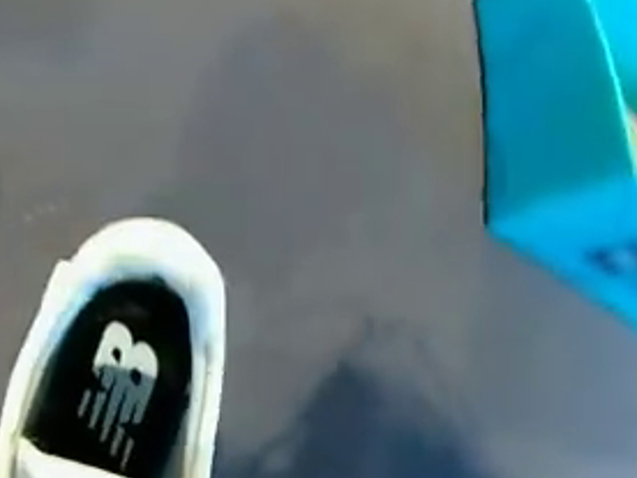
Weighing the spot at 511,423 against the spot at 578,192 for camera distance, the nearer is the spot at 578,192.
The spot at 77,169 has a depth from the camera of 240 mm.
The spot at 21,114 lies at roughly 233 mm from the camera.
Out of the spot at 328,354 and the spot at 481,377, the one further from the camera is the spot at 481,377.
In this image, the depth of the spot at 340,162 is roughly 317 mm.
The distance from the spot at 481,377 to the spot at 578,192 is 145 mm.
